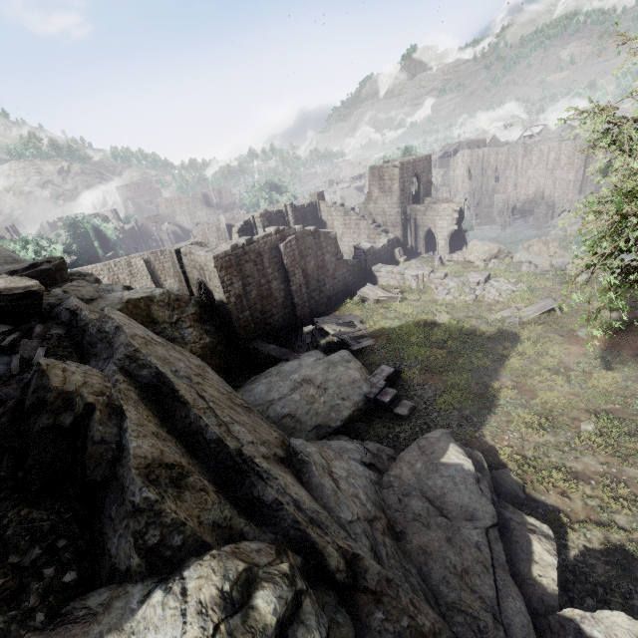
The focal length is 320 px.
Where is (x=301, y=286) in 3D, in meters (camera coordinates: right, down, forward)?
(-1.27, -2.36, 23.28)

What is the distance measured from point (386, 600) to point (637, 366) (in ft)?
48.6

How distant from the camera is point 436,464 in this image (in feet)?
31.9

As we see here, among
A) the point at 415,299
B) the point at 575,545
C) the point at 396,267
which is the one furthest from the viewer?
the point at 396,267

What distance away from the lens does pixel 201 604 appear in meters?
3.52

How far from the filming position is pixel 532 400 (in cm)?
1301

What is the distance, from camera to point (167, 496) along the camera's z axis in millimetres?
4684

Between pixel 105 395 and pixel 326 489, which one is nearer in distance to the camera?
pixel 105 395

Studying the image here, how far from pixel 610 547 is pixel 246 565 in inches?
378

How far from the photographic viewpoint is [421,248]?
3619 cm

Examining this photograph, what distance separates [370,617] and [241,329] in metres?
16.9

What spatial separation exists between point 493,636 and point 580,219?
51667 mm

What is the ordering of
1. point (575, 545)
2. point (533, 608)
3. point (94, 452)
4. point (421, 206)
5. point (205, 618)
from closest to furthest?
point (205, 618)
point (94, 452)
point (533, 608)
point (575, 545)
point (421, 206)

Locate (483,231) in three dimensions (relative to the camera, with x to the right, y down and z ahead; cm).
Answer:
(2680, -1417, 5181)

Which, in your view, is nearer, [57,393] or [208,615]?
[208,615]

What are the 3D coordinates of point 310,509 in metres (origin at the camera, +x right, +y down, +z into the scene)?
(-0.16, 3.59, 5.99)

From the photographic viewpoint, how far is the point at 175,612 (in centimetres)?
349

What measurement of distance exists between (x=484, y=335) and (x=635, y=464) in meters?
8.60

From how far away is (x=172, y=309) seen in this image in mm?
16406

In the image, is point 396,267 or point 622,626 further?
point 396,267

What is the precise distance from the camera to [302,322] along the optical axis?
24.1 meters

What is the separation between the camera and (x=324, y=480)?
802 cm

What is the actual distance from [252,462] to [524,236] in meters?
49.9
